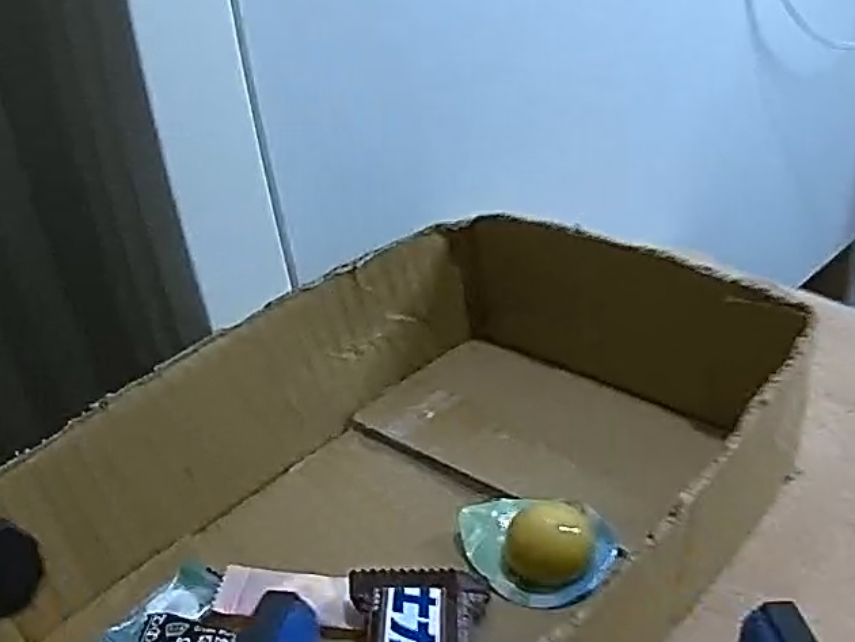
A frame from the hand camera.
Operator: Compared with the yellow candy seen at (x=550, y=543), is the box seen at (x=489, y=359) down or up in the picture?
Robot: up
Operator: Is a gripper opening of 50 millimeters too small to fit around the yellow candy?
Robot: No.
